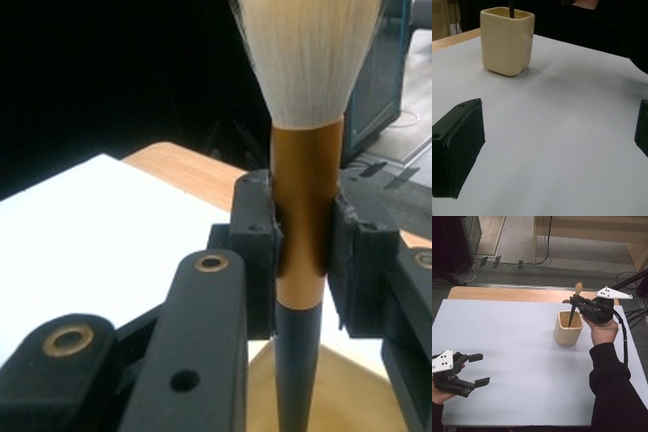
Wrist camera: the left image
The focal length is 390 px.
Which is closest to the camera between pixel (180, 49) and the brush @ (303, 180)?
The brush @ (303, 180)
Measure the brush @ (303, 180) to pixel (413, 139), straight line.
198.0 cm
Find the difference in distance from the camera, pixel (385, 152) versus pixel (56, 328).
168.1 cm
Depth check: is pixel (92, 247) in front of pixel (413, 139) from the camera's point of view? Yes or no?
Yes
